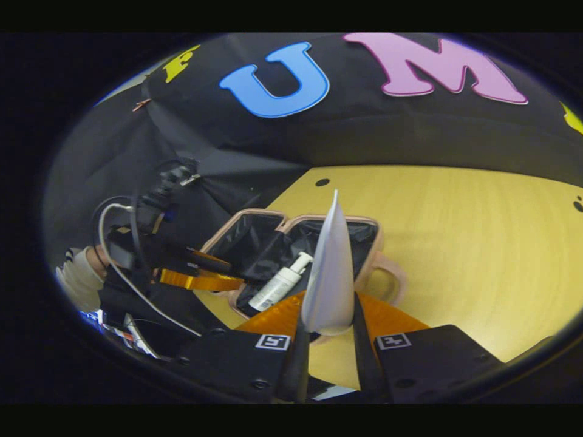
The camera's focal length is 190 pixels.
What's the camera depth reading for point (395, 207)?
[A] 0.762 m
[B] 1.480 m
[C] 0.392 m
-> [C]
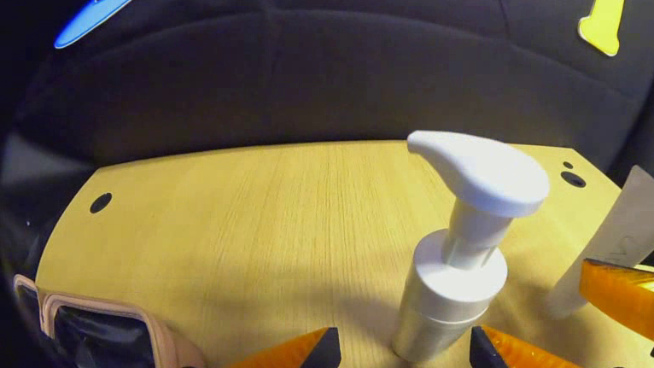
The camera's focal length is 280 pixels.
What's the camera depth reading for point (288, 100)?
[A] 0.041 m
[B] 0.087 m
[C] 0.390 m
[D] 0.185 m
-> [C]
